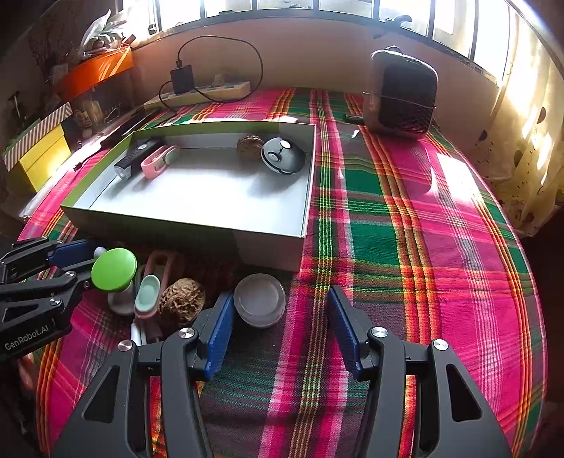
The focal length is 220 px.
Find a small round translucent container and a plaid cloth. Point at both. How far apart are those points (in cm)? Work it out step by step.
Small round translucent container: at (260, 299), depth ~ 10.6 cm
Plaid cloth: at (405, 218), depth ~ 16.4 cm
Difference in the image plane ~ 12.7 cm
Depth difference = 16.4 - 10.6 = 5.8 cm
Total distance = sqrt(difference in the image plane**2 + depth difference**2) = sqrt(12.7**2 + 5.8**2) = 14.0 cm
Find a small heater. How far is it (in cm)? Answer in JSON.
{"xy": [402, 95], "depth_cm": 21.3}
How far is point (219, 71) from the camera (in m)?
0.420
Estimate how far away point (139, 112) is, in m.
0.400
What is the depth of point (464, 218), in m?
0.169
